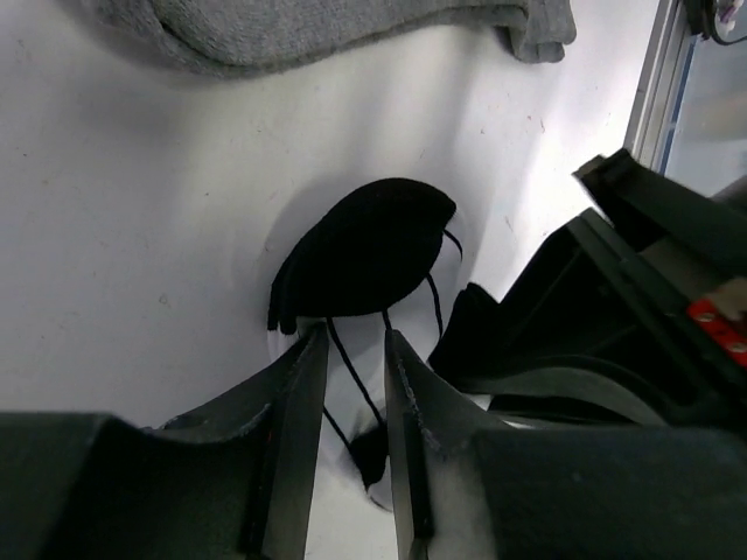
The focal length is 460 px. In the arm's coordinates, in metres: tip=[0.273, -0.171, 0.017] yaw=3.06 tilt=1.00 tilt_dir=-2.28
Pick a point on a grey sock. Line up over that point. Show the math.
Grey sock: at (216, 37)
Where the gripper would land: (353, 337)
Gap right in the picture ≈ -0.048 m
Gap up in the picture ≈ 0.076 m
Picture right, in the arm's axes = (cos(yaw), sin(yaw)) = (cos(3.06), sin(3.06)) = (-0.997, 0.082)
Picture up, in the arm's axes = (-sin(yaw), cos(yaw)) = (-0.082, -0.997)
Move = gap right × picture right + gap up × picture up = -0.048 × (-0.997, 0.082) + 0.076 × (-0.082, -0.997) = (0.042, -0.080) m
Goal = tip + move = (0.273, -0.171) + (0.042, -0.080) = (0.315, -0.251) m
Length of the move = √(0.042² + (-0.080)²) = 0.090 m
Already lined up (within 0.02 m)? 0.090 ≥ 0.02, so no
